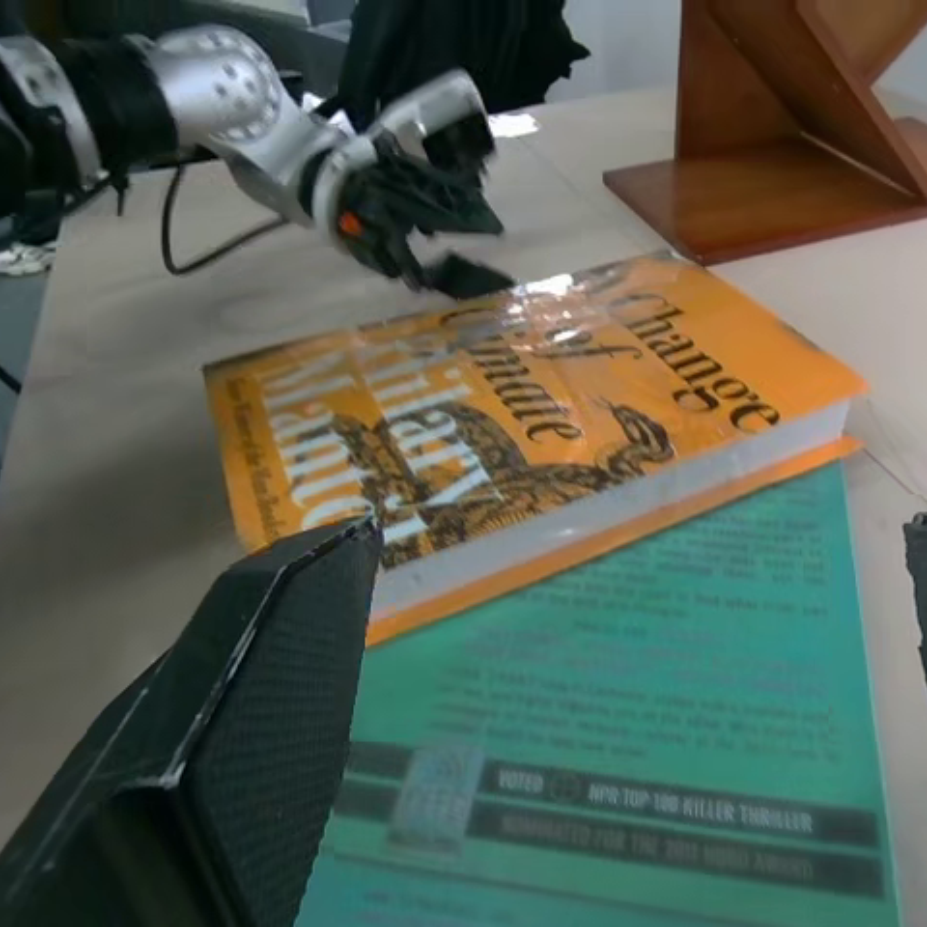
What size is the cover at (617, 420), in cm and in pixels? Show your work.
Real span ≈ 22.5 cm
Opposite edges: (237, 517), (841, 364)
Apparent span = sqrt((841 - 237)^2 + (517 - 364)^2) = 623 px
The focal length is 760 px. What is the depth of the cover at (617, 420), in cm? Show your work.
Depth = focal length * real span / apparent span = 760 * 22.5 / 623 = 27.4 cm
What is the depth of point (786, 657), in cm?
22.6
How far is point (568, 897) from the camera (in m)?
0.180
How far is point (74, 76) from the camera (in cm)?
32.3
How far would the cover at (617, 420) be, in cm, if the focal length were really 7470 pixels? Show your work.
Depth = focal length * real span / apparent span = 7470 * 22.5 / 623 = 269.8 cm
